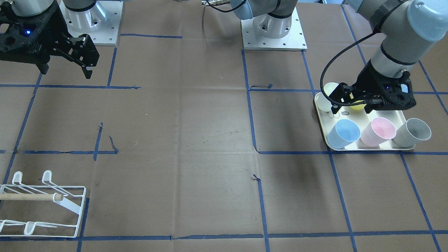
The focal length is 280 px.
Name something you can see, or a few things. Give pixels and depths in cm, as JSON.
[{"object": "grey plastic cup", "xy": [414, 130], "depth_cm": 88.1}]
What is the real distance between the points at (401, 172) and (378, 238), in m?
0.23
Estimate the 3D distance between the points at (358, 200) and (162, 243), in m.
0.57
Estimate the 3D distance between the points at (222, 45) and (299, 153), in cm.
50.2
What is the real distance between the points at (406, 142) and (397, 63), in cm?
44.6
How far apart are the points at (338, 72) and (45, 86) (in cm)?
105.9
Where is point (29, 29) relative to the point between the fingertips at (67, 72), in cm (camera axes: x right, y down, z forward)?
1.1, -4.7, -14.5
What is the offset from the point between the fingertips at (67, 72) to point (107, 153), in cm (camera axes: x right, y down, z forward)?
-0.6, 21.0, 26.1
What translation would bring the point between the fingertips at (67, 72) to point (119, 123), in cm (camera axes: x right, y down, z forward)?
1.5, 12.0, 31.8
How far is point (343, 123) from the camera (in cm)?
86.1
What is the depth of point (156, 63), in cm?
102.5
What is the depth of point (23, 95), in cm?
92.8
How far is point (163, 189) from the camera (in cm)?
79.7
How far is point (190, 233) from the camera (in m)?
0.74
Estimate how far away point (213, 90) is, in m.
0.98
